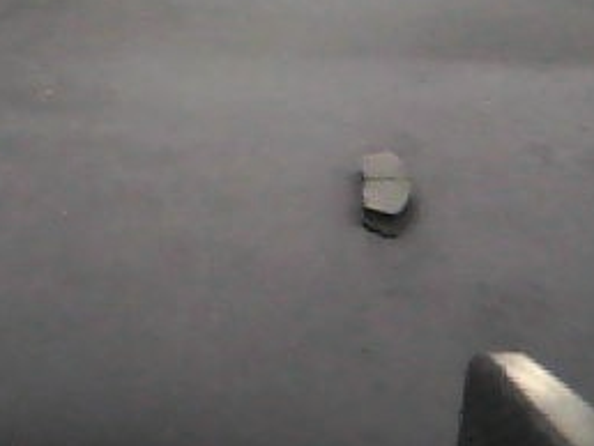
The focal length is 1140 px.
Could you estimate how far point <470, 233> is from the camera?
Answer:
The camera is 75.7 centimetres from point <470, 233>.
please estimate depth for point <528, 70>
Answer:
The depth is 104.6 centimetres.
How much distance separates the camera from point <107, 343>?
Answer:
Around 64.0 centimetres.
Give the depth of point <457, 106> relative to the camera.
Answer:
Point <457, 106> sits about 96.4 centimetres away.
Can you tell how far point <84, 293> is from the camera?
Answer:
That's 68.7 centimetres.
Which of point <514, 405> and point <279, 152> is at the front, depth-wise?
Answer:
Point <514, 405>, it seems.
